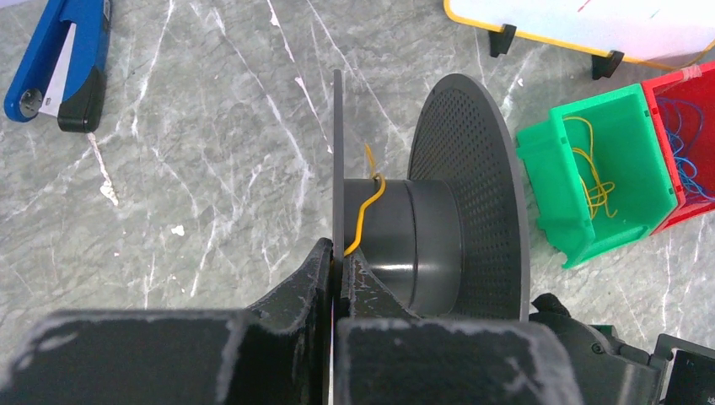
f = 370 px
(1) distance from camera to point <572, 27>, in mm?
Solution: 428mm
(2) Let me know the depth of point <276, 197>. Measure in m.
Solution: 0.397m
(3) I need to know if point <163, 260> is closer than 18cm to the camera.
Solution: no
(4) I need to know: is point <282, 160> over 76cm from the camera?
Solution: no
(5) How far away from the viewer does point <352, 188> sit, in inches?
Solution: 7.1in
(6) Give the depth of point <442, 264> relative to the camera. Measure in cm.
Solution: 17.6cm
